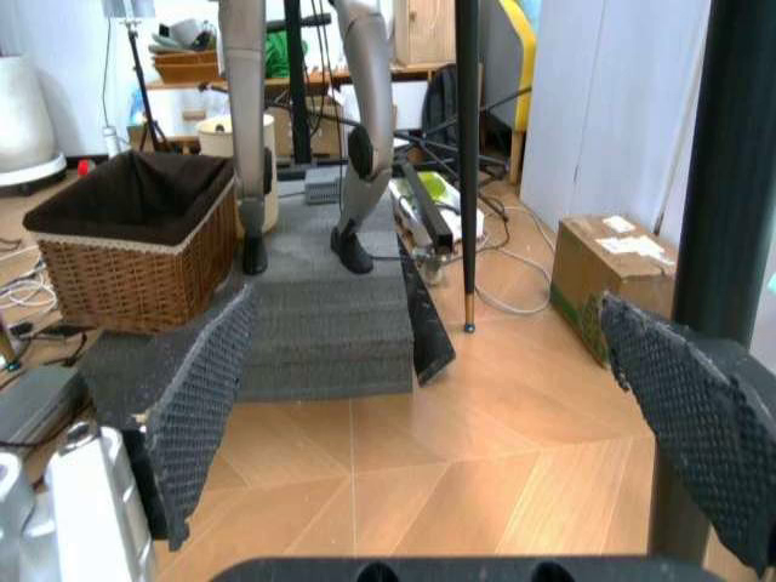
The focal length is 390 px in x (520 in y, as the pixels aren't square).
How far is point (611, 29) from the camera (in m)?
1.20
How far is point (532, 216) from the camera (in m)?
1.76
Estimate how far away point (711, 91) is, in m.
0.24
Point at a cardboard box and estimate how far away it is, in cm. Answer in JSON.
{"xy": [614, 280], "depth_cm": 95.5}
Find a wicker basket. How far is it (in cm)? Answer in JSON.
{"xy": [133, 250], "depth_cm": 85.9}
